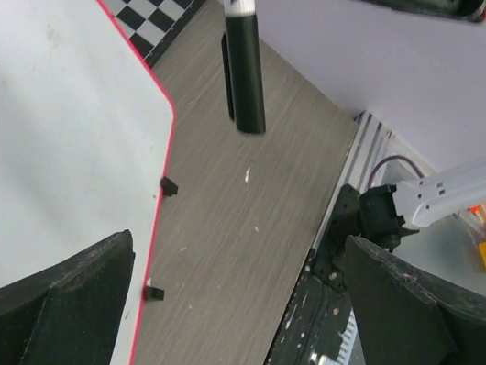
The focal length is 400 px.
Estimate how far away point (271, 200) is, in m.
0.645
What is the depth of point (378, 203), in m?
0.574
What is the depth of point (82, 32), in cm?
36.9
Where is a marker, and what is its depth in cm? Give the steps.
Position in the image: (239, 38)
Opposite edges: (223, 54), (259, 51)
Apparent span = √((259 - 223)² + (54 - 51)²) = 36 px
True span ≈ 1.2 cm
Distance from the camera = focal length · true span / apparent span = 400 · 1.2 / 36 = 13.3 cm
